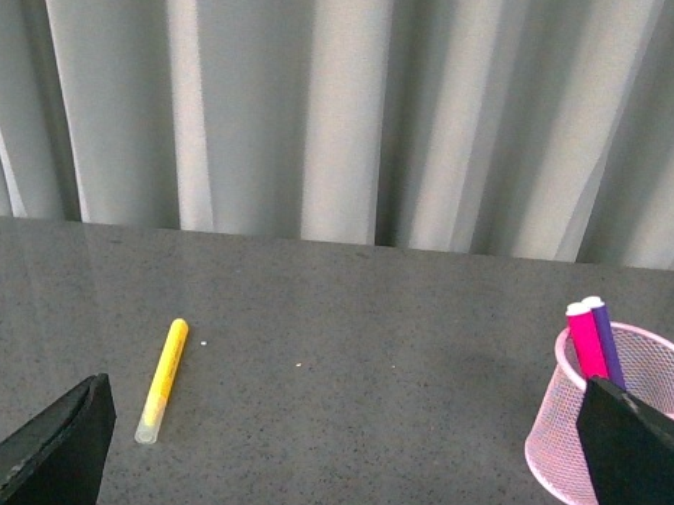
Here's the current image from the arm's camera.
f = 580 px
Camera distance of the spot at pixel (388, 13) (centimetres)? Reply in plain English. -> The camera is 55.1 cm from the spot at pixel (388, 13).
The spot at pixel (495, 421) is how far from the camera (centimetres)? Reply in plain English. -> Close to 45.1 cm.
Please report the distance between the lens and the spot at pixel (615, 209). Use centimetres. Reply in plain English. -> Its depth is about 70.5 cm.
